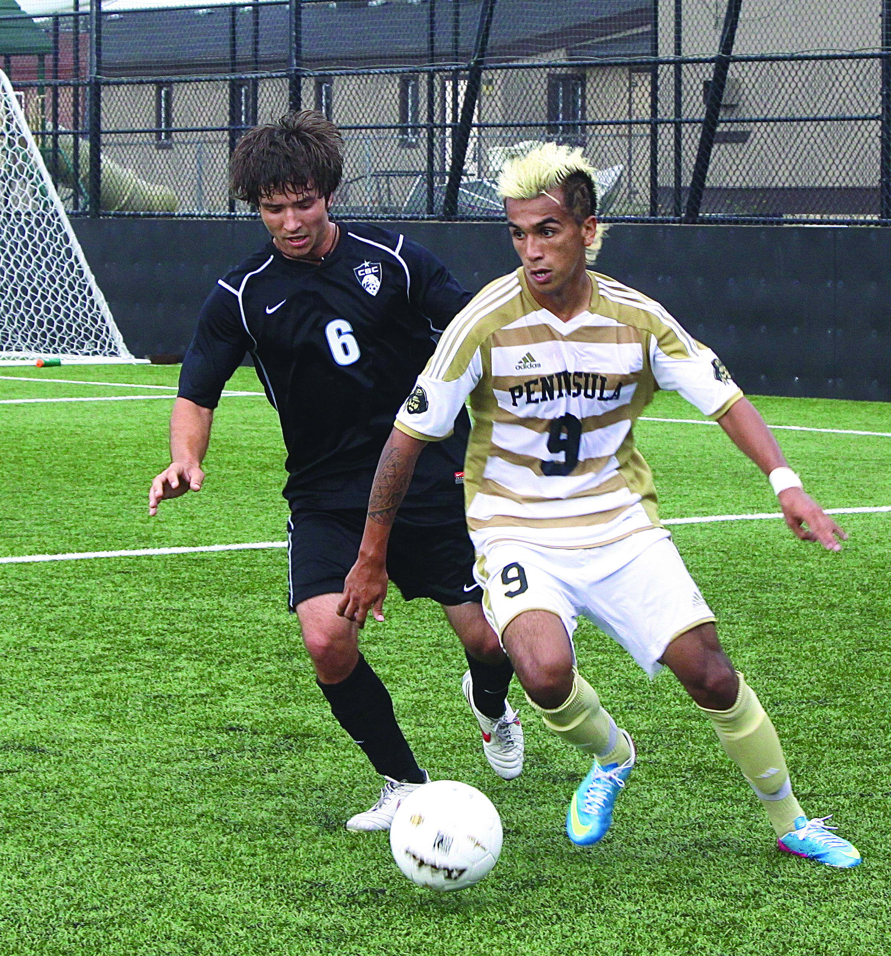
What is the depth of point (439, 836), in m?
6.383
